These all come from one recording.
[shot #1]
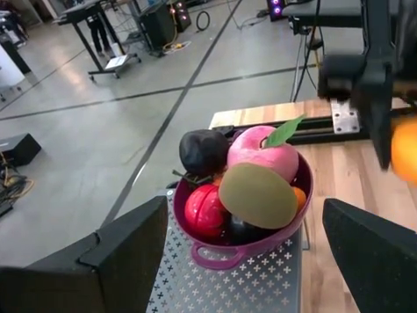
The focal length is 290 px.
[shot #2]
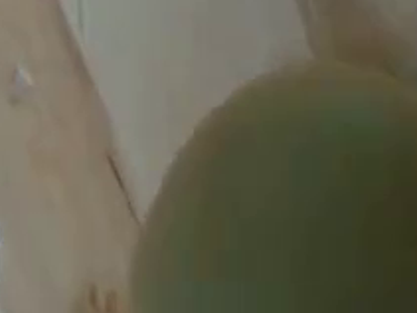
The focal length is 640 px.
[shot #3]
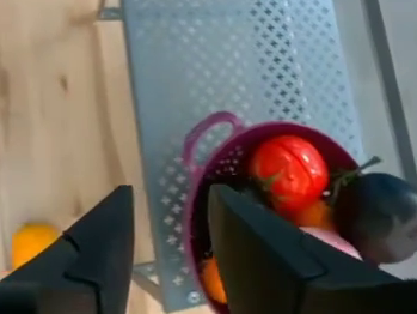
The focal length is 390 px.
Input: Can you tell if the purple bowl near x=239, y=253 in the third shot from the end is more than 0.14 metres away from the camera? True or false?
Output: True.
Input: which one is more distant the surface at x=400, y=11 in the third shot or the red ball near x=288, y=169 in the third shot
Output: surface at x=400, y=11 in the third shot
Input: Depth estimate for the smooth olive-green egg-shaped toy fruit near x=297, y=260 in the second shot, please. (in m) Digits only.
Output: 0.101
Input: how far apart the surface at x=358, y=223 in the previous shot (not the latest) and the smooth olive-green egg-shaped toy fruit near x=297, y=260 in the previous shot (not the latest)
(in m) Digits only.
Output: 0.011
